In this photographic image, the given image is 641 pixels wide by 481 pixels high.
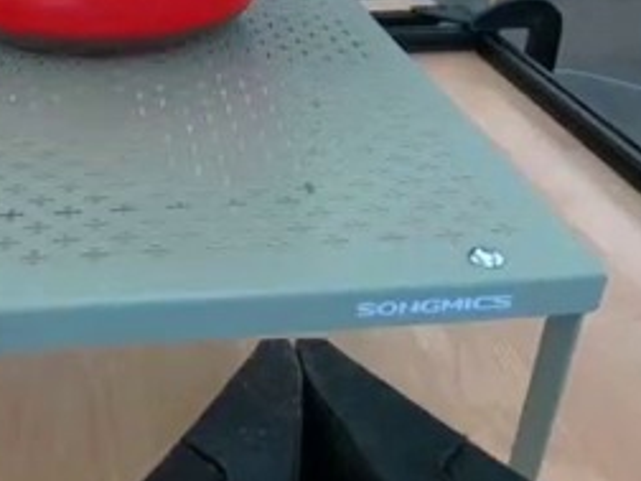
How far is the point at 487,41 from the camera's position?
2.658 feet

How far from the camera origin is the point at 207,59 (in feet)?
1.091

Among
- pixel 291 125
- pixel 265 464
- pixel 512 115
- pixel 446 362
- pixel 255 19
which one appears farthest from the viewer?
pixel 512 115

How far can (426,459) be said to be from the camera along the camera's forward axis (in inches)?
2.85

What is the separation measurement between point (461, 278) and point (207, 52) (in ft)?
0.572

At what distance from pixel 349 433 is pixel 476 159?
0.200 meters

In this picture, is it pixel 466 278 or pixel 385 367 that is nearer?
pixel 466 278

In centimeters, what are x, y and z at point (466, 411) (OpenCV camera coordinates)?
(6.7, 8.0, 39.9)

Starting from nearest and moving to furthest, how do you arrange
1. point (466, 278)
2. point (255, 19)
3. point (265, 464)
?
point (265, 464), point (466, 278), point (255, 19)

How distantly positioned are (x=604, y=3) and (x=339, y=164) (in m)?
4.197

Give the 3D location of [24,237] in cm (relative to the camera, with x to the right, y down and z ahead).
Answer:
(-8.0, -0.1, 21.3)

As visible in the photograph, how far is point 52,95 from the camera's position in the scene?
0.292 metres

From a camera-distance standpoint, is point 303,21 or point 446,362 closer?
point 303,21

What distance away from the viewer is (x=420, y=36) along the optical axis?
0.814 metres

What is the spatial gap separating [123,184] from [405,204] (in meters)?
0.083

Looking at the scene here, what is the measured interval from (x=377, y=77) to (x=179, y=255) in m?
0.145

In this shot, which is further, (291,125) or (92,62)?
(92,62)

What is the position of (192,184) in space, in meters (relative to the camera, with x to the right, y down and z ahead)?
(-0.039, -0.017, 0.243)

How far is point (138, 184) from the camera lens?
0.241 meters

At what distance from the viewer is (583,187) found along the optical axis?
59.5cm

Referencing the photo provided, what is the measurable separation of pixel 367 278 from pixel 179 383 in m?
0.211

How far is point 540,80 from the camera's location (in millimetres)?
729

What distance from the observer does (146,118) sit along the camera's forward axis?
11.05 inches
